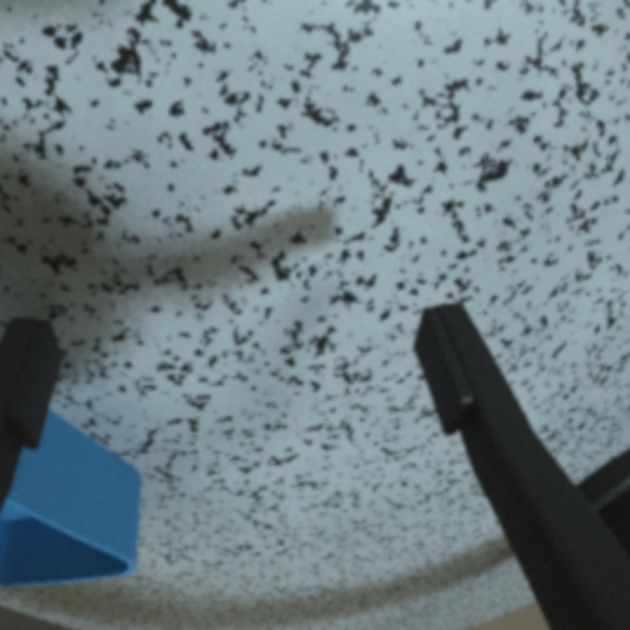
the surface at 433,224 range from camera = 12.7 centimeters.
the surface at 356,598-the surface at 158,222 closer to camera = The surface at 158,222.
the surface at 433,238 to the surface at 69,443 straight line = 12.8 centimeters.
